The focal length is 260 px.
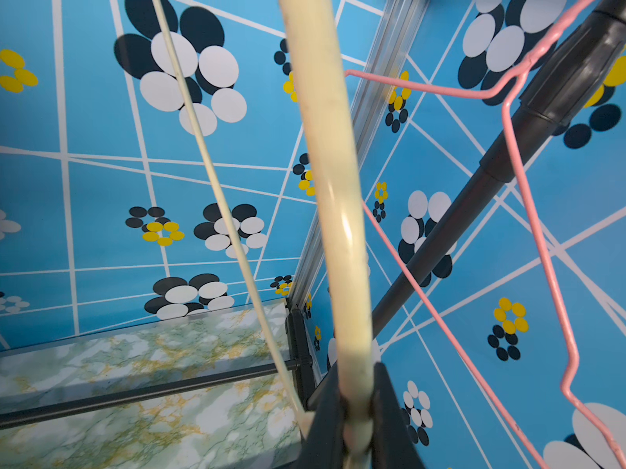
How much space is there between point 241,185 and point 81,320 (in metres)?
0.388

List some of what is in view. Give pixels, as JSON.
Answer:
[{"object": "bare cream plastic hanger", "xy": [332, 203]}]

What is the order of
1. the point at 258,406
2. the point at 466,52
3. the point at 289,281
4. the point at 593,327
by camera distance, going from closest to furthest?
the point at 593,327 → the point at 466,52 → the point at 258,406 → the point at 289,281

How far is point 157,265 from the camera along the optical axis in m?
0.511

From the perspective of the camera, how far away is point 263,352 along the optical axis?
605 mm

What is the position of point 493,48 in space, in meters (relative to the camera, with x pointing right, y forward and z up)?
(0.180, 0.236, 0.174)

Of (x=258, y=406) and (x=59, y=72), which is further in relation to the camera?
(x=258, y=406)

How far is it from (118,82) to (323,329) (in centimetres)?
52.5

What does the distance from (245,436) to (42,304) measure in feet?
1.279

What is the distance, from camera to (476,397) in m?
0.269

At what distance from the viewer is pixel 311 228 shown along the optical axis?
57.0cm

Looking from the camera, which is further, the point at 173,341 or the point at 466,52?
the point at 173,341

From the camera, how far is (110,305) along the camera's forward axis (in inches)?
21.33

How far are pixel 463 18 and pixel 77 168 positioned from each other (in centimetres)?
48.1

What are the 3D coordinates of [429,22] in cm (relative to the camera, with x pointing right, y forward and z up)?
(14.6, 30.6, 24.8)

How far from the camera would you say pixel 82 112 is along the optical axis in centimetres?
32.2

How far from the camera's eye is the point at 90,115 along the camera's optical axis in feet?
1.067

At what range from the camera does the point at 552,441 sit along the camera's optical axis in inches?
8.05
